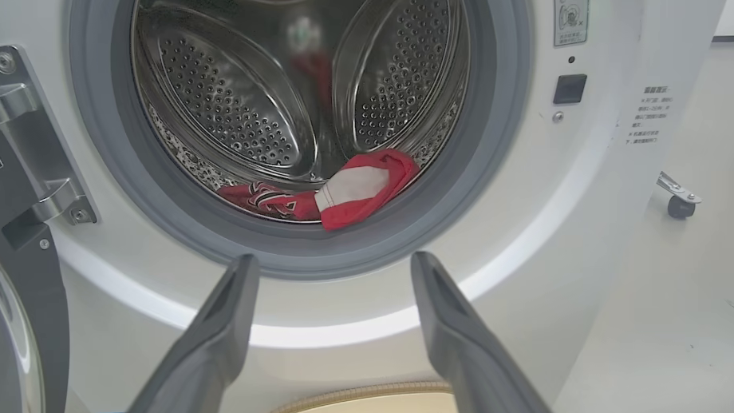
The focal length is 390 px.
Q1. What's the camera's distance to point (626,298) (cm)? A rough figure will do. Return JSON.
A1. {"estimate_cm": 85}

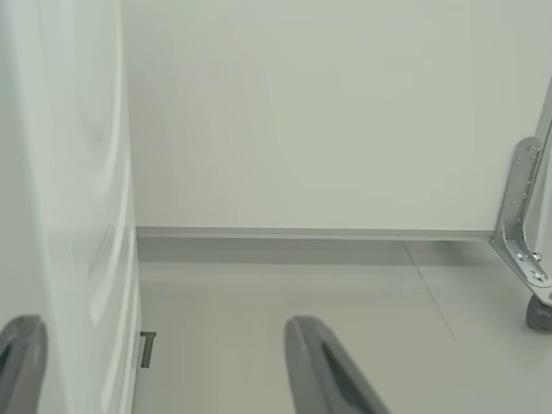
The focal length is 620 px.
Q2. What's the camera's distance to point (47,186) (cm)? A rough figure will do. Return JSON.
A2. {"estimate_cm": 32}

